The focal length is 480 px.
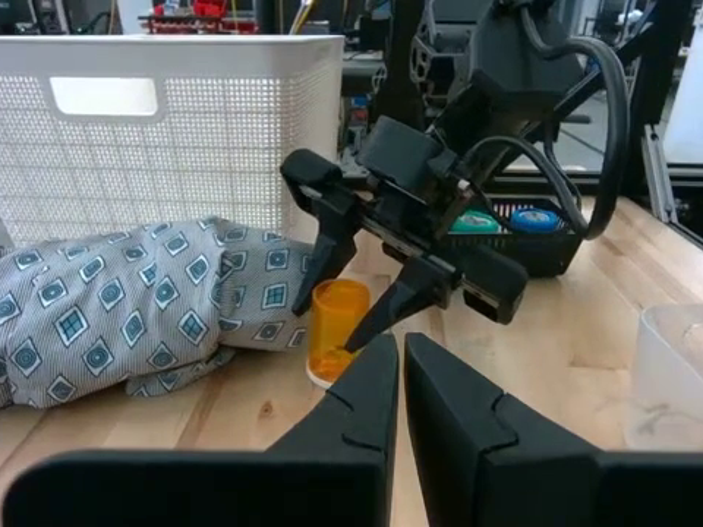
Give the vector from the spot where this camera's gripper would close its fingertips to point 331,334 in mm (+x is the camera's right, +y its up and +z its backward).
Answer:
(-25, -27, -207)

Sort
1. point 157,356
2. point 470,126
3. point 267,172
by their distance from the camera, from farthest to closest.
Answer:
point 267,172 → point 157,356 → point 470,126

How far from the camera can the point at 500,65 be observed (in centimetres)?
25.4

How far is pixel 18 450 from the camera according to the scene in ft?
0.969

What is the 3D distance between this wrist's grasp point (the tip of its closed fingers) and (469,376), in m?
0.030

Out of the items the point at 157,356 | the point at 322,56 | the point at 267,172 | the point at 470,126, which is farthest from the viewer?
the point at 322,56

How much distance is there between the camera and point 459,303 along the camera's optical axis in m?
0.449

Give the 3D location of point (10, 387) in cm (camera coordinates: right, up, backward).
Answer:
(-22.7, -8.3, -31.6)

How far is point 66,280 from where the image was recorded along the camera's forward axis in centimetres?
32.3

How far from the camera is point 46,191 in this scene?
1.304 feet

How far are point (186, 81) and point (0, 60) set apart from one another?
13.6 centimetres

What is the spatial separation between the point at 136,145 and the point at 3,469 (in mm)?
237

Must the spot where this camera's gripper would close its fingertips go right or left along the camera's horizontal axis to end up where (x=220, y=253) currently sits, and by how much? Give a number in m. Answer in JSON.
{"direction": "left", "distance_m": 0.101}

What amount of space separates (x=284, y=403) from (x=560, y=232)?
1.048 feet

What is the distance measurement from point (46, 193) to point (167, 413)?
0.724ft

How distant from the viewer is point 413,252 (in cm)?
30.9

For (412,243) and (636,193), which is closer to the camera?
(412,243)

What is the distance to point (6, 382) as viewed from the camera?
313mm

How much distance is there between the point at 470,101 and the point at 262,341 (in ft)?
0.710

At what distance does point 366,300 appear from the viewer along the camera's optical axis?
312 mm

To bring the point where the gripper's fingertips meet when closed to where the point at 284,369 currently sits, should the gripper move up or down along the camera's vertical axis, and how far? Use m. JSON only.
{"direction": "down", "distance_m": 0.061}

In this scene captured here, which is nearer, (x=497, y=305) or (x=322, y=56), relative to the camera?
(x=497, y=305)

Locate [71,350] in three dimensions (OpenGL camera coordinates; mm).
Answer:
(-183, -57, -310)

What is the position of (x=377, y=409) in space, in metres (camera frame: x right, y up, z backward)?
(0.004, -0.021, -0.068)

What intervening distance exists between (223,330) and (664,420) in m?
0.278

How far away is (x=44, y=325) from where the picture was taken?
309 mm
